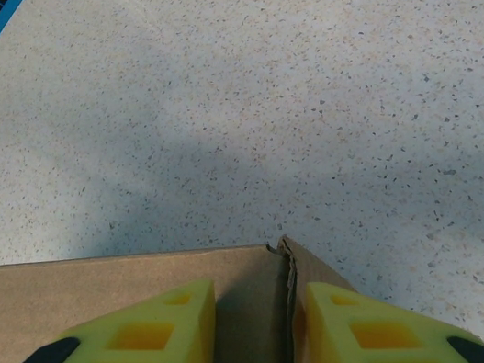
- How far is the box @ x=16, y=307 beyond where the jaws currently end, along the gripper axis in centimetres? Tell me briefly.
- 1.6 cm or so.
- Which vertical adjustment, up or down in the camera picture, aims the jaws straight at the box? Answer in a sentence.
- I'd say down.
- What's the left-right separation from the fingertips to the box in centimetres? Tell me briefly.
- Roughly 8.0 cm to the left for the box.
